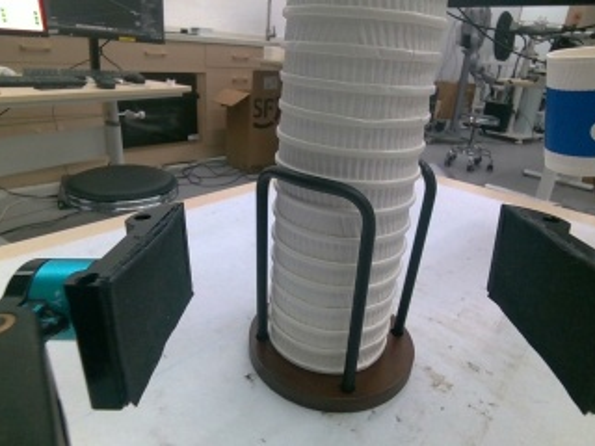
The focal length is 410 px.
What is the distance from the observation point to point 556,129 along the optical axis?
318 millimetres

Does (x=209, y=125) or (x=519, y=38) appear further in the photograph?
(x=519, y=38)

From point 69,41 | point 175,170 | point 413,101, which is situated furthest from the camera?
point 175,170

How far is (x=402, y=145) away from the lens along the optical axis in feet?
0.616

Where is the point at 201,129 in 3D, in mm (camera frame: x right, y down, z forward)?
(-682, -671, 2888)

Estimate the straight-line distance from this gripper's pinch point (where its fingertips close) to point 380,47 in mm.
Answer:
98

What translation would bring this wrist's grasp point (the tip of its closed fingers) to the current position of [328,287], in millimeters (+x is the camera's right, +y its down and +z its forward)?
(5, 26, 97)

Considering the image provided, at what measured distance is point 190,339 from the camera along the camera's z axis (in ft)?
0.889

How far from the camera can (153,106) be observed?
2594 mm

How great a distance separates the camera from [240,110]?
263.9 cm

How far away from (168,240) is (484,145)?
14.576ft

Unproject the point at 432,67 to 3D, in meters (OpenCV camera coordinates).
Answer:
(0.061, -0.071, 0.182)

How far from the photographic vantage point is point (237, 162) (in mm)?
2812

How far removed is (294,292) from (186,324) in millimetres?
104

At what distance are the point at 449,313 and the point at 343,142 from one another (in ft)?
0.649

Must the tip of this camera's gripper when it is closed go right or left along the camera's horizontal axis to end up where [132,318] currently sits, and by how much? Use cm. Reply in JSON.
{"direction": "left", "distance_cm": 4.1}

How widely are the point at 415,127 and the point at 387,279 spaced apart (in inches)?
3.27

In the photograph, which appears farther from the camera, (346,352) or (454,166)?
(454,166)

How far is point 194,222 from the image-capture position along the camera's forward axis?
44.4 centimetres

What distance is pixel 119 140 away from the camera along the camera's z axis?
187.5 centimetres

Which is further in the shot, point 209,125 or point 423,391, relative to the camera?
point 209,125

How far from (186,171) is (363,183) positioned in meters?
2.613

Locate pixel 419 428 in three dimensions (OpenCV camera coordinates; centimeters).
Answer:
(6.6, 11.1, 21.6)

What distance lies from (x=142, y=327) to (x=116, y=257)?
1.4cm

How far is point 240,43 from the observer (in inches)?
113.41

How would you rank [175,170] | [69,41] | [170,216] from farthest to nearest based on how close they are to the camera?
1. [175,170]
2. [69,41]
3. [170,216]

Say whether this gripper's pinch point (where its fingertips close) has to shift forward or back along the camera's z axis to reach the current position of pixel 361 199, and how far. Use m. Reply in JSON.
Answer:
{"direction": "forward", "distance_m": 0.065}
